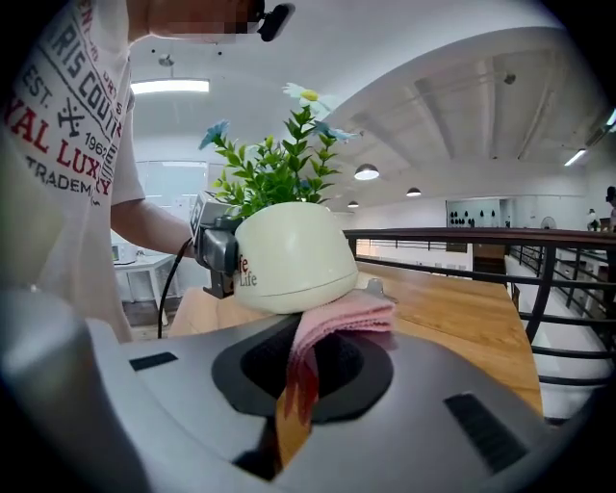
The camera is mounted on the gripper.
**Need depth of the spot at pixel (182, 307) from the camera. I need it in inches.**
15.0 in

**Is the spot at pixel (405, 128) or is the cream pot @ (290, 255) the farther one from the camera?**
the spot at pixel (405, 128)

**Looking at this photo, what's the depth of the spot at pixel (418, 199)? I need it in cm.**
482.7 cm

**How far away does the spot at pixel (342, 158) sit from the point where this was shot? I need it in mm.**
4295 mm

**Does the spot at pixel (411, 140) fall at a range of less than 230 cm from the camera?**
no

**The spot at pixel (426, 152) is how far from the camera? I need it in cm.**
345.3 cm

